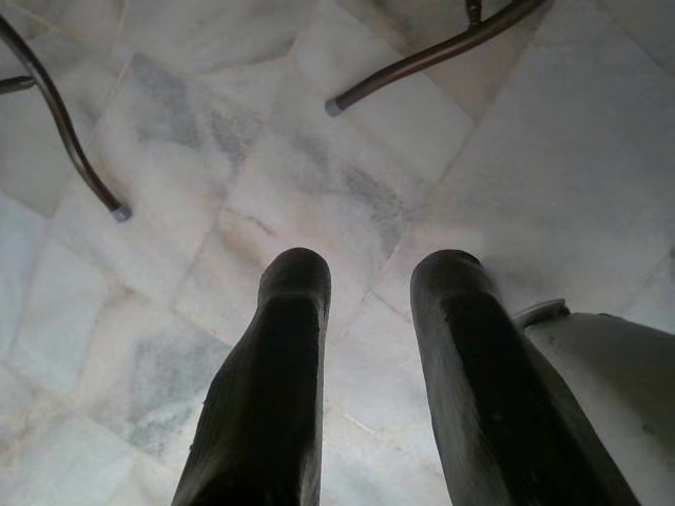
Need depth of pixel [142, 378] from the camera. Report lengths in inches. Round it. 29 in
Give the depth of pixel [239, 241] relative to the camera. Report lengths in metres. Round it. 0.70 m
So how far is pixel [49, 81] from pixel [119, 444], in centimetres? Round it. 60 cm
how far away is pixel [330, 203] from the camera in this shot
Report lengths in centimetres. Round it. 67 cm
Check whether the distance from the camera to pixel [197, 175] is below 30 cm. No
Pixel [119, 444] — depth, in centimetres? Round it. 75 cm
